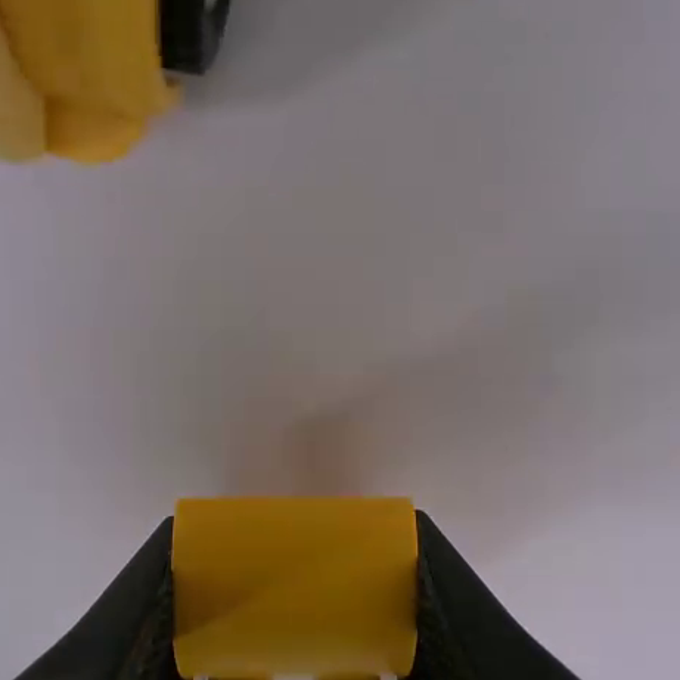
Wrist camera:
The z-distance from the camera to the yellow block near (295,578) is 3 inches.
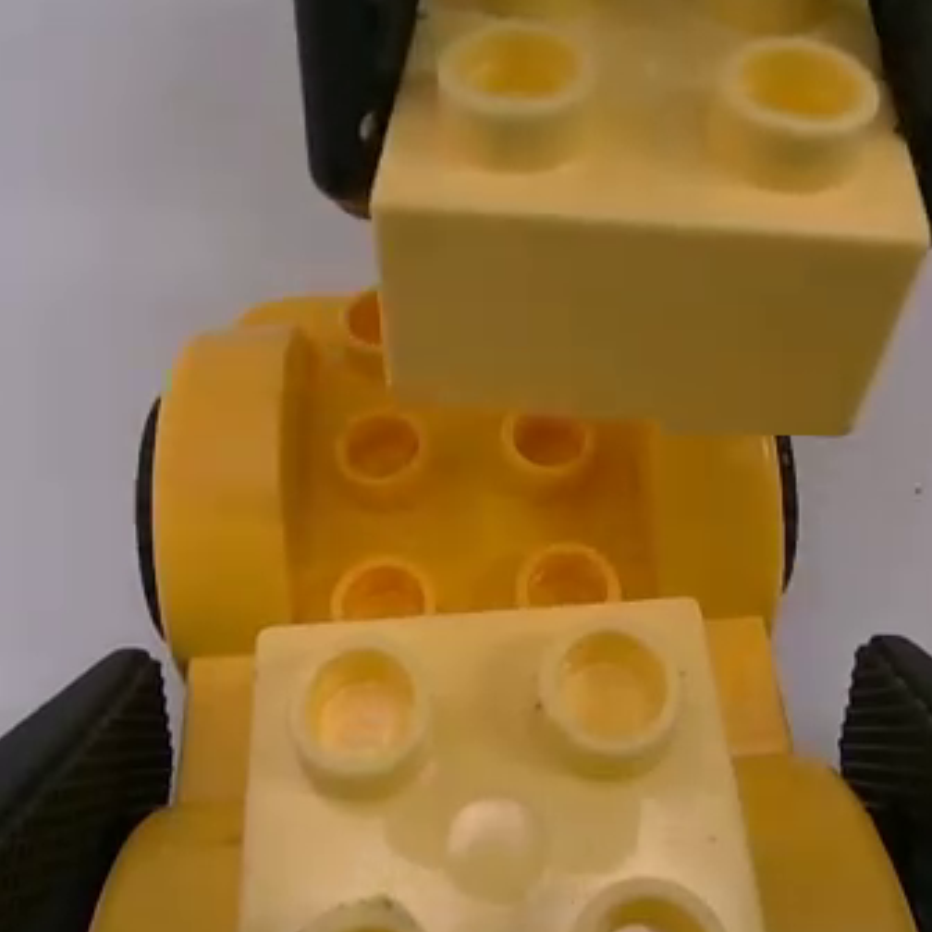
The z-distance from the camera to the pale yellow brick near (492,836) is 3 inches.
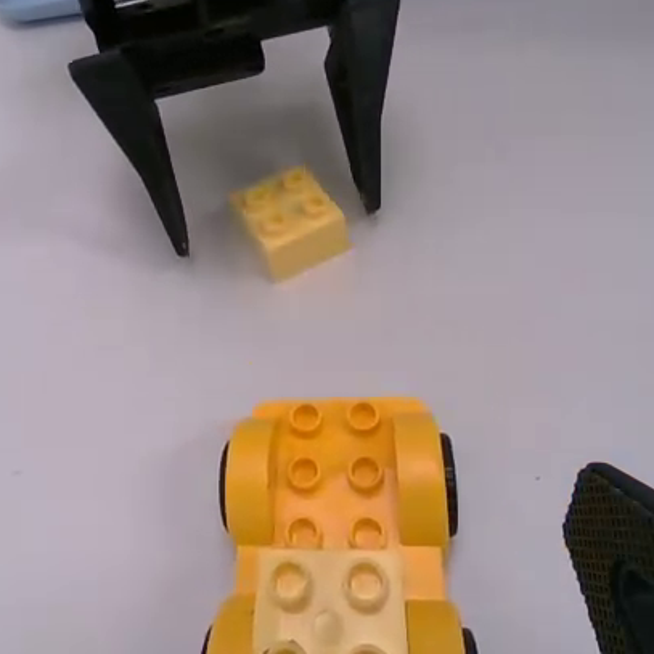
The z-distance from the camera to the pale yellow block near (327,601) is 5 inches.
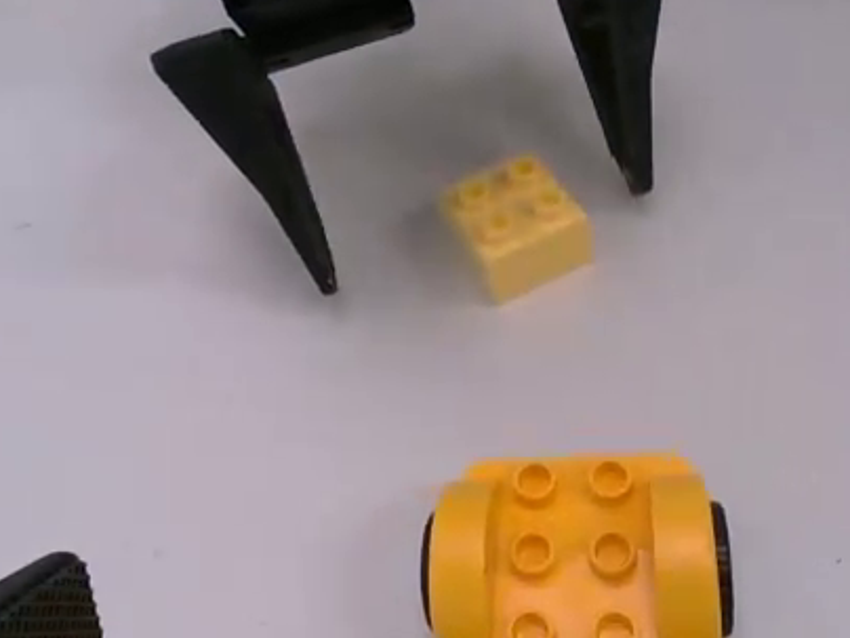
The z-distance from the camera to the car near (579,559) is 7 inches.
